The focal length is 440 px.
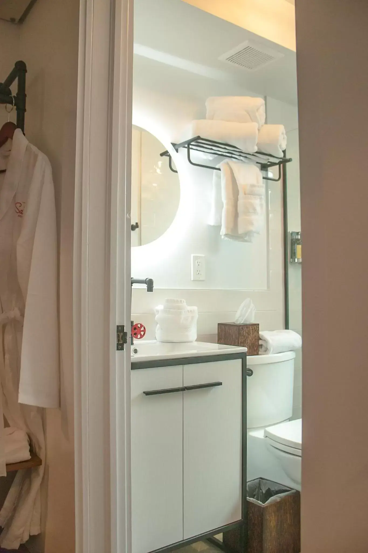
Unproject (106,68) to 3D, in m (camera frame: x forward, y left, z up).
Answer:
(1.29, 0.23, 0.61)

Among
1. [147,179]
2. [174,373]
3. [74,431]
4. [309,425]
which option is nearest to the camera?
[309,425]

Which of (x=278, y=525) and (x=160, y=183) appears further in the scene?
(x=160, y=183)

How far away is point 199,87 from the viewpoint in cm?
239

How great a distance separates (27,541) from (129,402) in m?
0.77

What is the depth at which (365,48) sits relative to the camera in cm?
53

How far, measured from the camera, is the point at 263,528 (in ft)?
5.80

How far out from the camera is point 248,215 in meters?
2.27

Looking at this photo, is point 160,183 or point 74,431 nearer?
point 74,431

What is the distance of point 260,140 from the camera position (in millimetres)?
2383

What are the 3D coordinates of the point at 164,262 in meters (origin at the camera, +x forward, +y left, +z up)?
(2.22, 0.10, 0.07)

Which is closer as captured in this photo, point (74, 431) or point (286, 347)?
point (74, 431)

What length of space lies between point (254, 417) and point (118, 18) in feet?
5.78

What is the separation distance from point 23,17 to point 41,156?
770 millimetres

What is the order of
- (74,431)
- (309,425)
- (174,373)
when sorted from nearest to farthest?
(309,425) → (74,431) → (174,373)

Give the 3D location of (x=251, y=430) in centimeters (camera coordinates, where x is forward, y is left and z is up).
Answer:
(213, -33, -75)

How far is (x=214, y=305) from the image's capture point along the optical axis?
236cm

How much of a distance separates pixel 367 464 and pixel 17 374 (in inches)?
51.8

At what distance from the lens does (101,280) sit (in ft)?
4.16

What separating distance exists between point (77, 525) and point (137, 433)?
418mm

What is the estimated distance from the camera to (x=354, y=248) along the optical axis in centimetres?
54

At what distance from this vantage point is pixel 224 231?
89.8 inches

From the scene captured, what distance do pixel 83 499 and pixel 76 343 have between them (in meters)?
0.42
